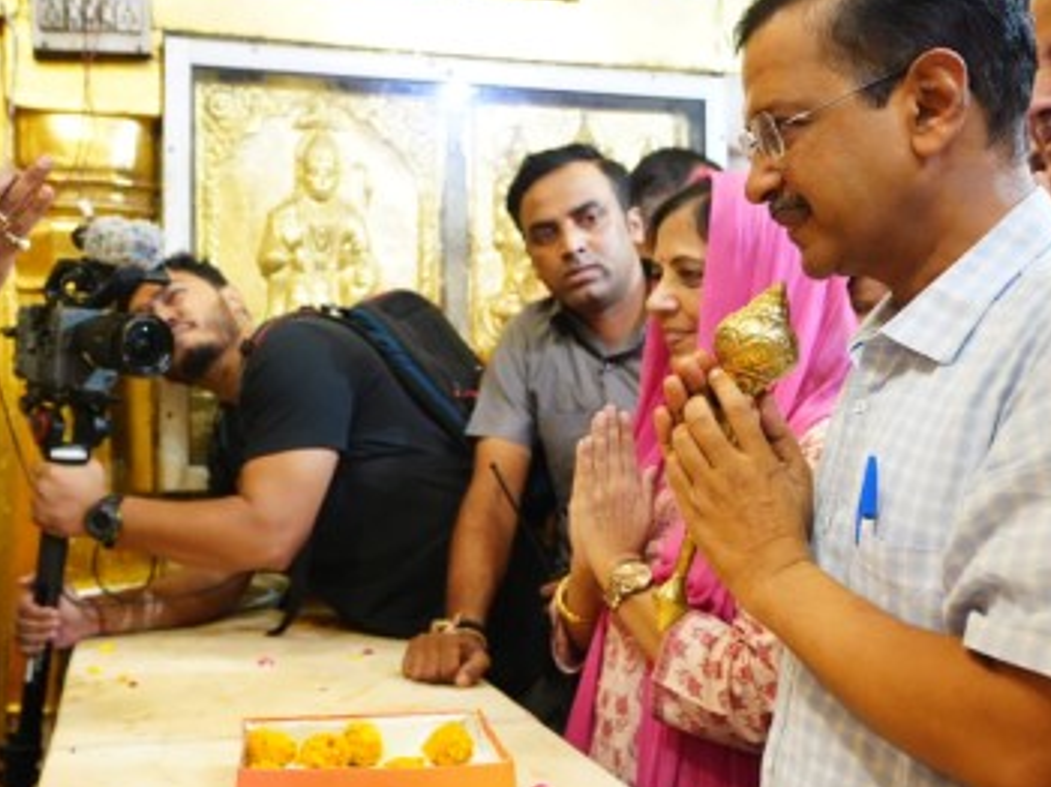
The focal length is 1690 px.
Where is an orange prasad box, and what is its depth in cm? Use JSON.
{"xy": [376, 779], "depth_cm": 164.0}
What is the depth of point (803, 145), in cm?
145.3
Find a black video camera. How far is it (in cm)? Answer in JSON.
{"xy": [88, 334], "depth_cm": 233.2}
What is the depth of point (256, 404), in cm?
250.7
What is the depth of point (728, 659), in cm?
170.8
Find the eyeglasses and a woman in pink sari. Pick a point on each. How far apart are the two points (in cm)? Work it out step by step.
Eyeglasses: pixel (773, 130), depth ≈ 147.0 cm
Woman in pink sari: pixel (632, 527), depth ≈ 199.1 cm
Gap across the image ≈ 39.7 cm
Depth gap = 199.1 - 147.0 = 52.1 cm
Total distance = √(gap across the image² + depth gap²) = √(39.7² + 52.1²) = 65.5 cm
